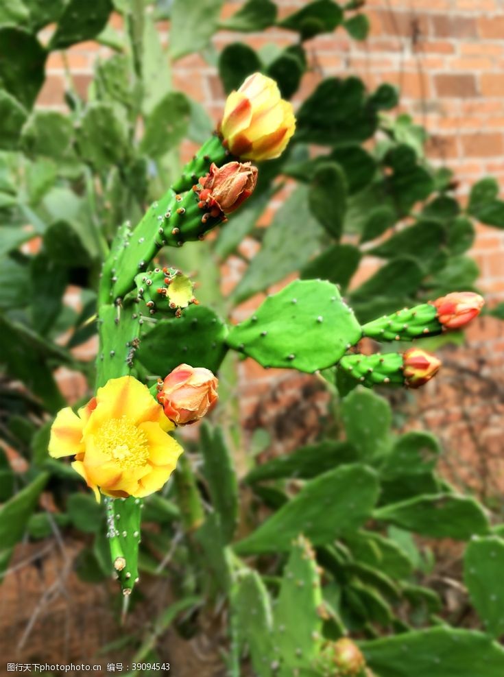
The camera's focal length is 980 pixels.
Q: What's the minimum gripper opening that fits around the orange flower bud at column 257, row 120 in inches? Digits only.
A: 1.7
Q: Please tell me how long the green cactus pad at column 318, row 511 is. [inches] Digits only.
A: 6.9
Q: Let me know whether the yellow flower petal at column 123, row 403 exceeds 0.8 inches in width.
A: yes
